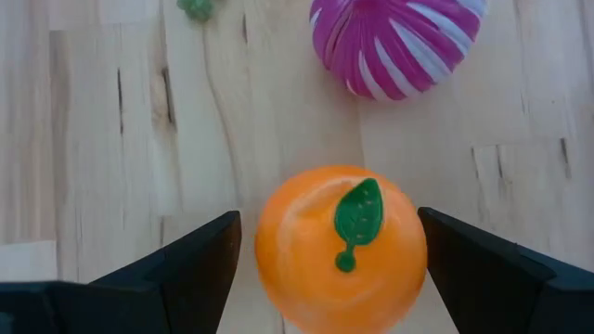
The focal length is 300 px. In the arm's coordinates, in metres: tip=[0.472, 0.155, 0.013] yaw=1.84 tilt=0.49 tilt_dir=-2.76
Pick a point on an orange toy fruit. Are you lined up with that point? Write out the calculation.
Orange toy fruit: pixel (341, 246)
Where the gripper would land: (327, 222)
Error right in the picture ≈ 0.004 m
Error up in the picture ≈ -0.005 m
Picture right, in the arm's axes = (cos(yaw), sin(yaw)) = (cos(1.84), sin(1.84)) = (-0.266, 0.964)
Picture up, in the arm's axes = (-sin(yaw), cos(yaw)) = (-0.964, -0.266)
Move = error right × picture right + error up × picture up = 0.004 × (-0.266, 0.964) + (-0.005) × (-0.964, -0.266) = (0.004, 0.005) m
Goal = tip + move = (0.472, 0.155) + (0.004, 0.005) = (0.476, 0.160) m
Length of the move = √(0.004² + 0.005²) = 0.006 m
Lined up (within 0.02 m)? 0.006 < 0.02, so yes
